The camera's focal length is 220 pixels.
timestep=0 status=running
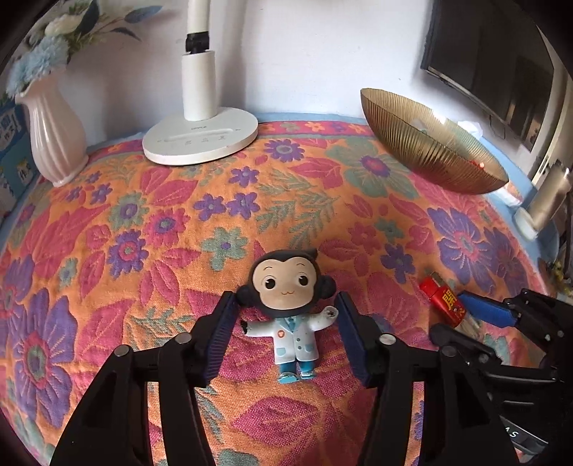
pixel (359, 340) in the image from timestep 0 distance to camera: 3.0 in
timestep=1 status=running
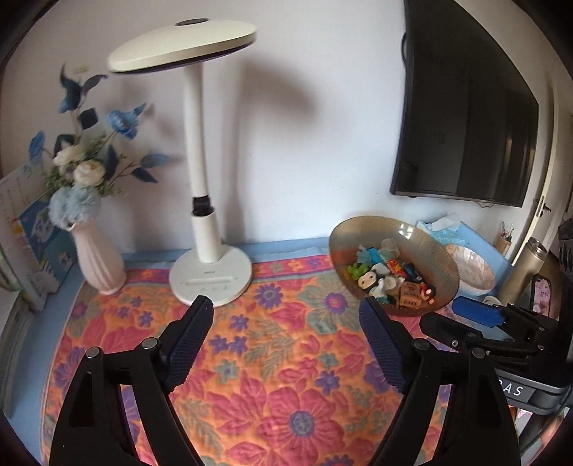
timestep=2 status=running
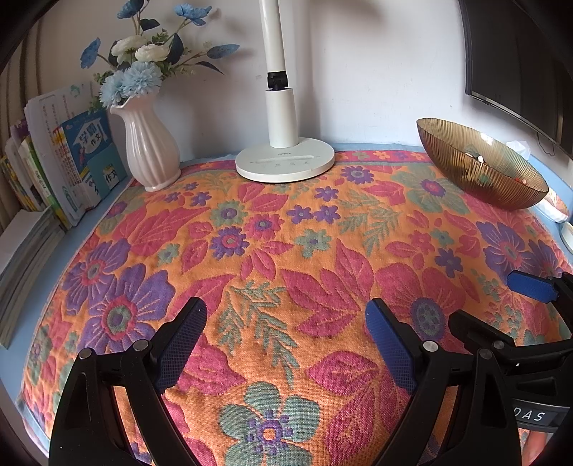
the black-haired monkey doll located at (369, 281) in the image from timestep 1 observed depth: 14.4 in
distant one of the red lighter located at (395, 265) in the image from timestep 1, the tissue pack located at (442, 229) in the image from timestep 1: the tissue pack
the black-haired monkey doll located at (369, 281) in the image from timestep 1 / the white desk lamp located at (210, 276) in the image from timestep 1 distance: 11.2 in
